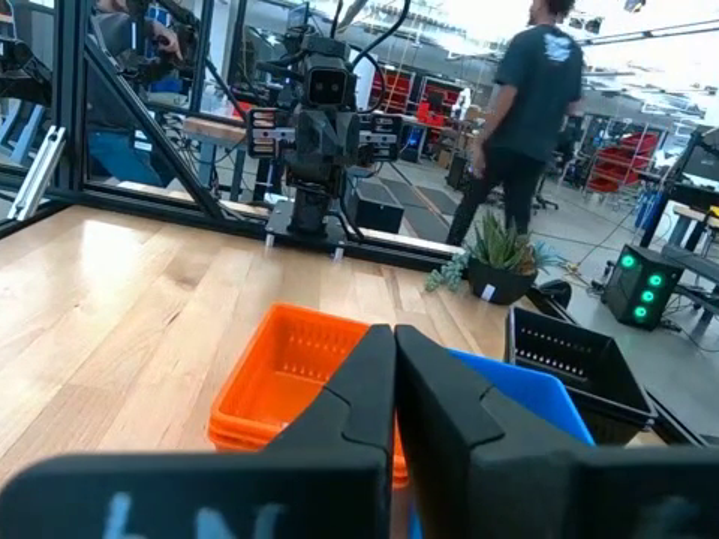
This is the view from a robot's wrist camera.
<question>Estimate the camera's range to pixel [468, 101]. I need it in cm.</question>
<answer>497.0 centimeters</answer>
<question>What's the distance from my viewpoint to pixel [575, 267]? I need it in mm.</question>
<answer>4807 millimeters</answer>
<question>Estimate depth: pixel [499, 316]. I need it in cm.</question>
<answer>68.0 centimeters</answer>
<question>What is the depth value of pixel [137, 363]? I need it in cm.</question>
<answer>39.4 centimeters</answer>
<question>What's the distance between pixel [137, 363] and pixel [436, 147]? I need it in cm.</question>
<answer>511.7 centimeters</answer>
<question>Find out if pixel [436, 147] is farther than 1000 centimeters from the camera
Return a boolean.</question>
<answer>false</answer>
